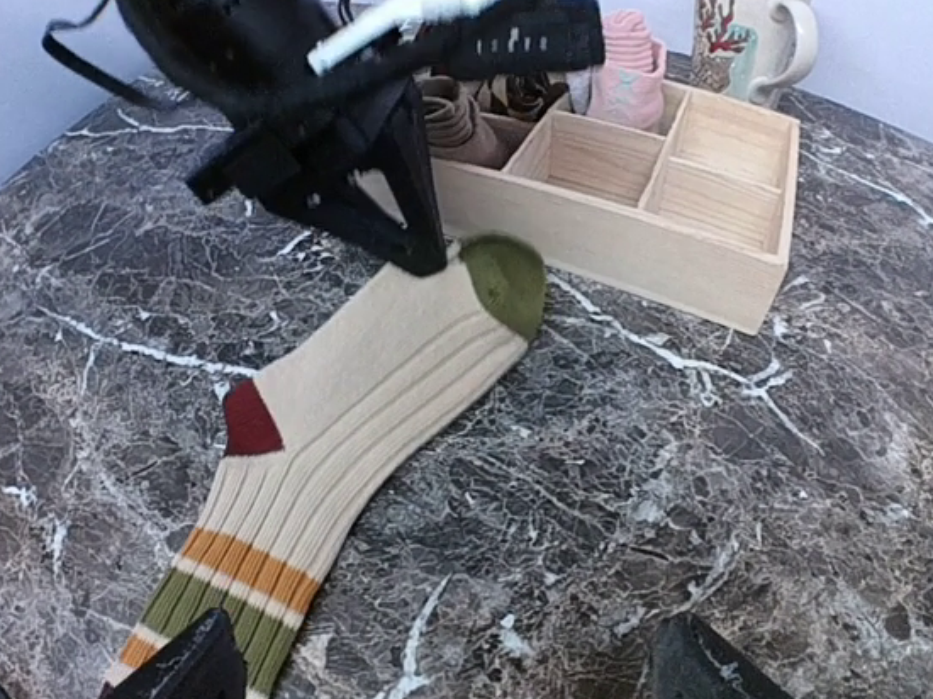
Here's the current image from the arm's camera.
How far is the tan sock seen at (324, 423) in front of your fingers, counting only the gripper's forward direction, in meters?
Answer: 0.165
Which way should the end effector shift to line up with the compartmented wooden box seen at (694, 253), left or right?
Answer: right
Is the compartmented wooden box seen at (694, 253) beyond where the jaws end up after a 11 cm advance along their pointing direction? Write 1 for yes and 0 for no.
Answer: 1
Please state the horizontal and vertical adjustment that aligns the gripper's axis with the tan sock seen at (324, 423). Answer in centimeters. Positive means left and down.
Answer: [6.0, 5.8]
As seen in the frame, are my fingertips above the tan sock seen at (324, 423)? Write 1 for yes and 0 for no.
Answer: 0
